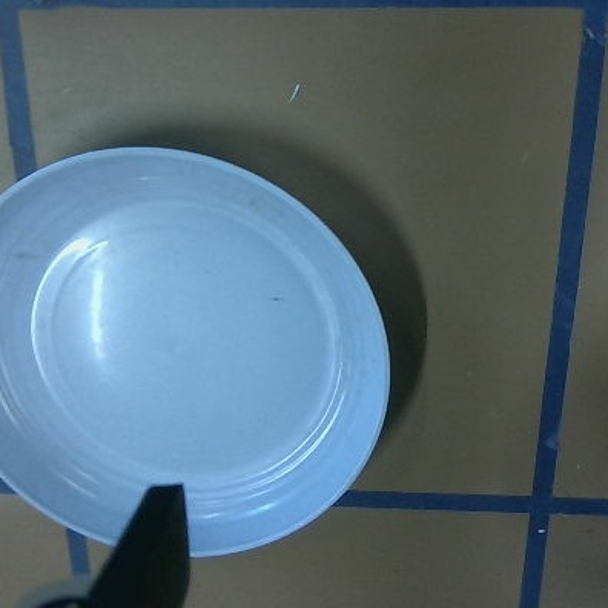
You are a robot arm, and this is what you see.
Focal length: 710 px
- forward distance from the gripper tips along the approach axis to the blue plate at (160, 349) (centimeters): 17
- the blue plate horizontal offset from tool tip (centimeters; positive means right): -10
